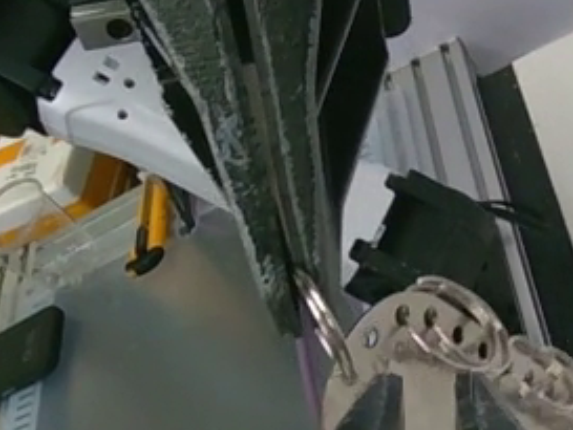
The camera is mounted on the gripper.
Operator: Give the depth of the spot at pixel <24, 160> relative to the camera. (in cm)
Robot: 141.8 centimeters
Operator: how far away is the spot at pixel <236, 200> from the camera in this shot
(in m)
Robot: 0.169 meters
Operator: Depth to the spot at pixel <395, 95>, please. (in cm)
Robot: 81.8 centimeters
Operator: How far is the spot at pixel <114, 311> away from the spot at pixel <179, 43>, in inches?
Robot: 28.2 inches
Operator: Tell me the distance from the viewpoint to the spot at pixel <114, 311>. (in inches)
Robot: 33.9 inches
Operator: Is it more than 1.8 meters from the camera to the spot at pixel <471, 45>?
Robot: No
